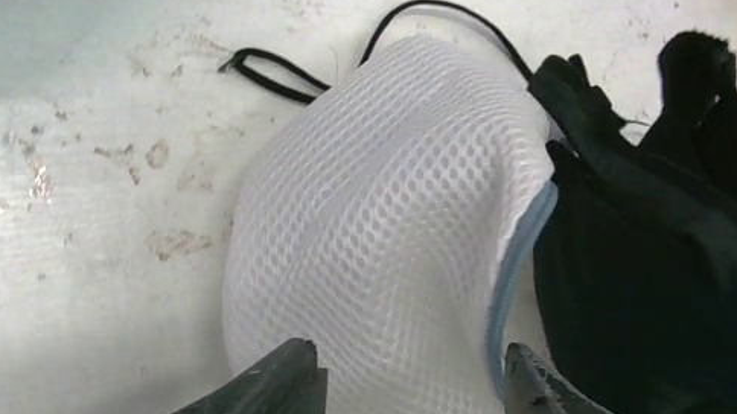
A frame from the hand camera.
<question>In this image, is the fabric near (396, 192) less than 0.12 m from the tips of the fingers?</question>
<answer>Yes</answer>
